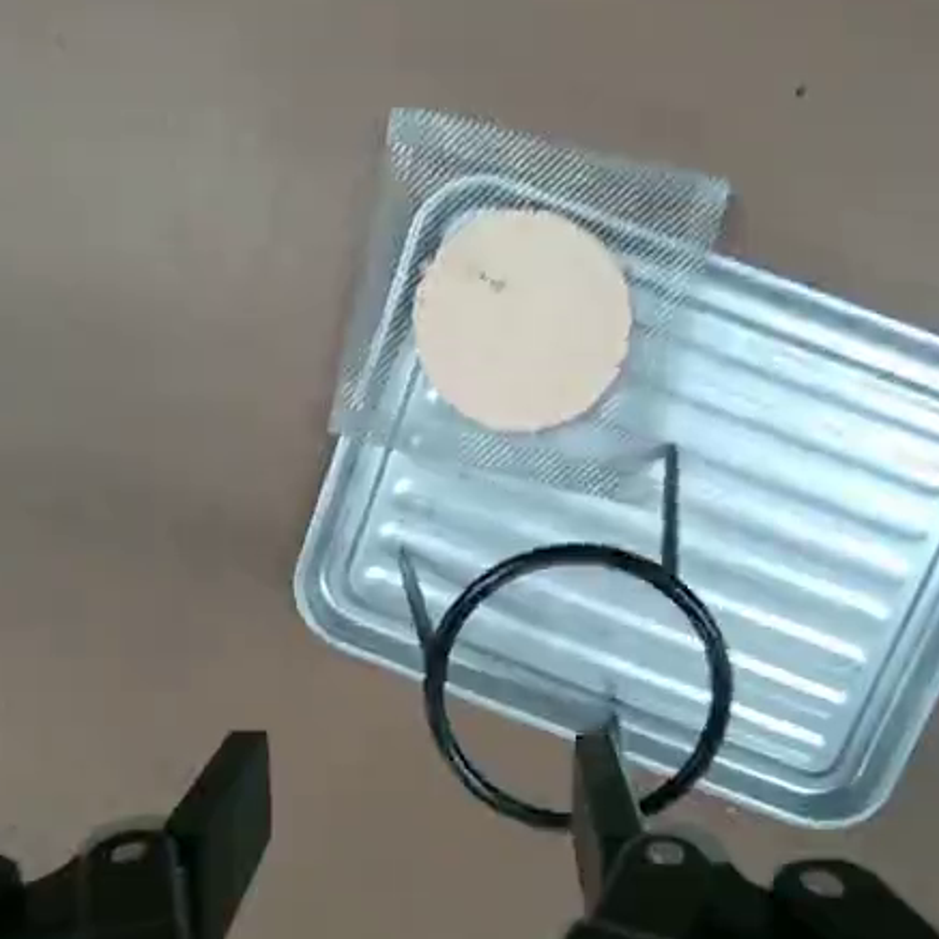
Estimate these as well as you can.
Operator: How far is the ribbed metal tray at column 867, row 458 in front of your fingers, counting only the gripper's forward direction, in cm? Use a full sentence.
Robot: The approach-axis offset between the TCP and the ribbed metal tray at column 867, row 458 is 17.9 centimetres.
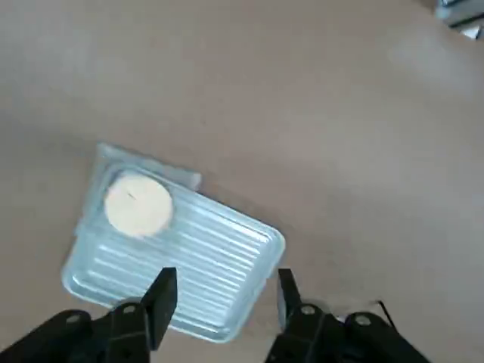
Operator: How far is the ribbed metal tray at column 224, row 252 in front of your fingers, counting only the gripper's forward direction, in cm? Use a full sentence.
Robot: The approach-axis offset between the TCP and the ribbed metal tray at column 224, row 252 is 25.8 centimetres.
